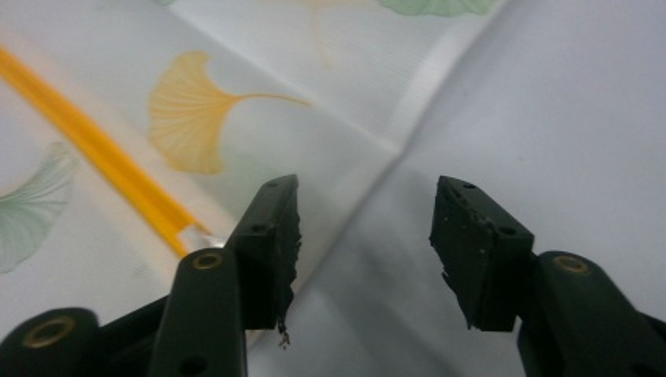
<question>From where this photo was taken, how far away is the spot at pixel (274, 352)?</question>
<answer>3.8 inches</answer>
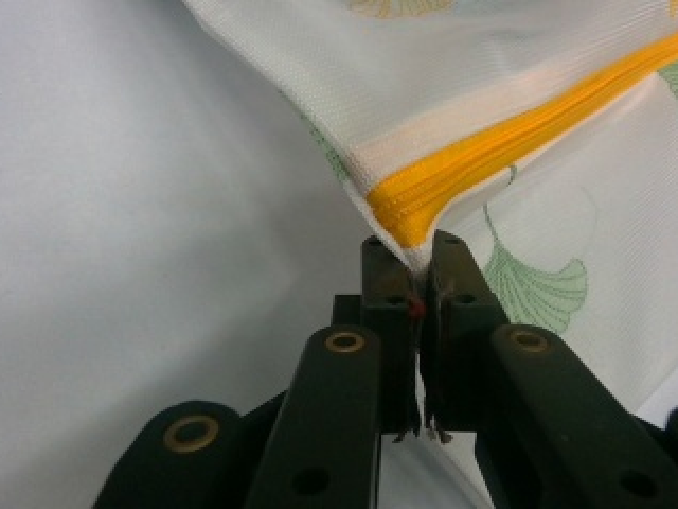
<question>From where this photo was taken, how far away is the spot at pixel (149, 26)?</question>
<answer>5.8 inches</answer>
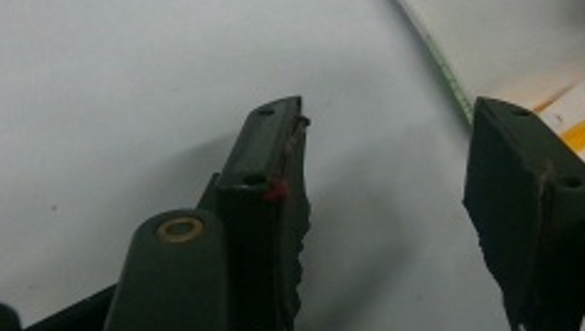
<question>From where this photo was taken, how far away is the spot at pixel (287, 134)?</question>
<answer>3.4 inches</answer>
